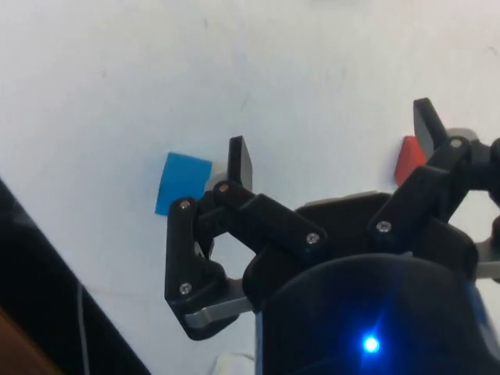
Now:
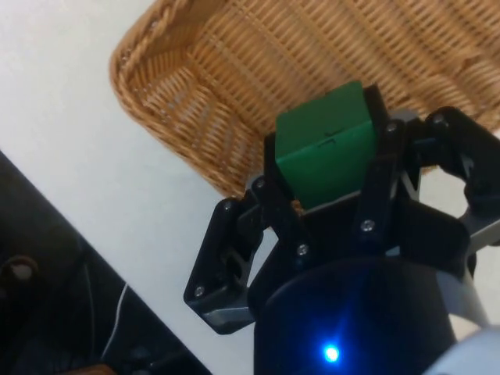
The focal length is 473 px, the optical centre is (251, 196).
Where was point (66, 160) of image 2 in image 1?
out of view
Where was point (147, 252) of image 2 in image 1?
out of view
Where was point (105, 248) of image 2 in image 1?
out of view
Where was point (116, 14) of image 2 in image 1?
out of view
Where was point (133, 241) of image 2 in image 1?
out of view
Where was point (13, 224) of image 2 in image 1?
out of view
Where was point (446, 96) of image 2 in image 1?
out of view
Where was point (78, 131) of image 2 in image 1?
out of view
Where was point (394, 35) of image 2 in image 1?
out of view
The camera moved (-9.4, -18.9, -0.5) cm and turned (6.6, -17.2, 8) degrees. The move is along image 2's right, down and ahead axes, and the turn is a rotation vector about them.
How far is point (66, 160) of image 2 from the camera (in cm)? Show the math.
Match in image 1: out of view, so can't triangulate
Estimated depth ~ 44.0 cm
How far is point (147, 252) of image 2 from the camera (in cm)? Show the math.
Match in image 1: out of view, so can't triangulate
Estimated depth ~ 48.9 cm
